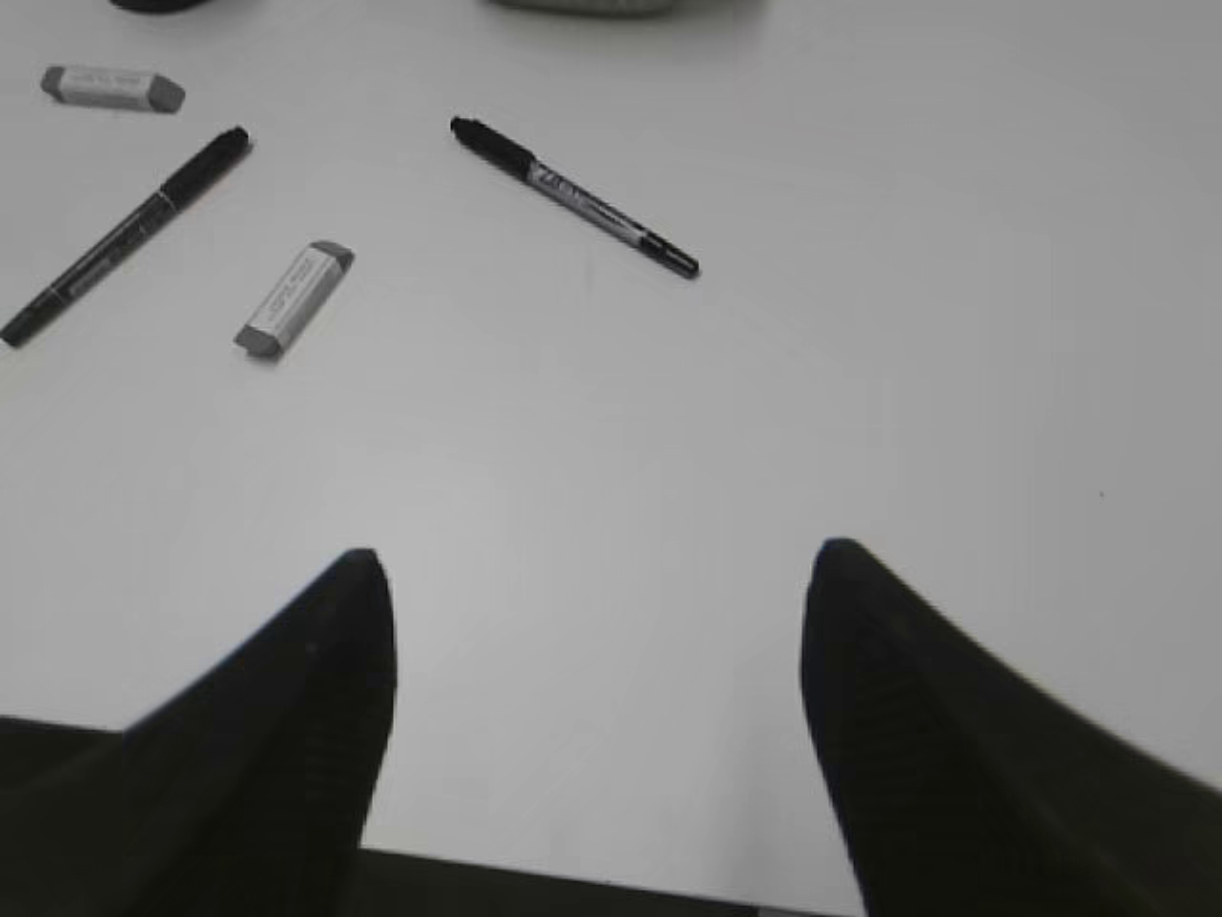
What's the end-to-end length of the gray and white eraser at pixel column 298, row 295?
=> About 61 mm
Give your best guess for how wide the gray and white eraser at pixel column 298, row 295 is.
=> About 18 mm
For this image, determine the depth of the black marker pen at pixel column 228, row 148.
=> About 434 mm
